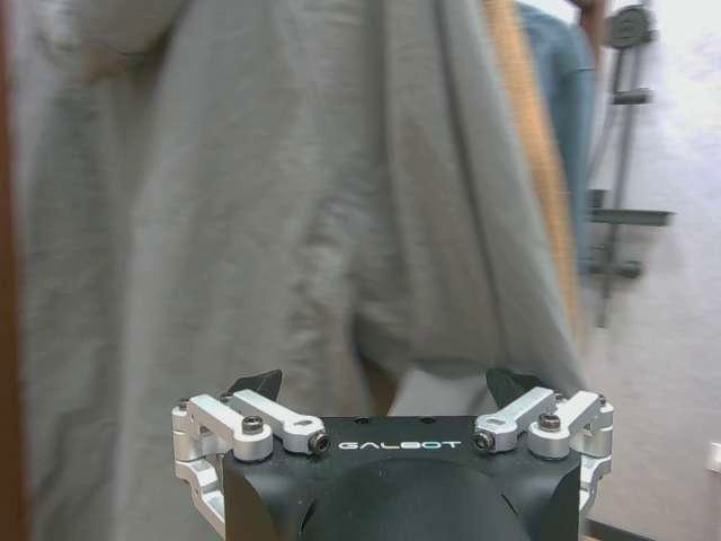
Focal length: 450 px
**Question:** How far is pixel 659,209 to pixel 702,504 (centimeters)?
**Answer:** 95.2 cm

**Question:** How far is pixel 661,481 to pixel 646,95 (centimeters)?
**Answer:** 123.7 cm

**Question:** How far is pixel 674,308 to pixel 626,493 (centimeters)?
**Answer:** 64.8 cm

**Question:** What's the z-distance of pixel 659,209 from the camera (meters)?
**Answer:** Maybe 1.394 m.

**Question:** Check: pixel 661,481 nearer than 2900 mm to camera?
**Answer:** yep

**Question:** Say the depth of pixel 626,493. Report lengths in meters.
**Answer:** Somewhere near 1.500 m.

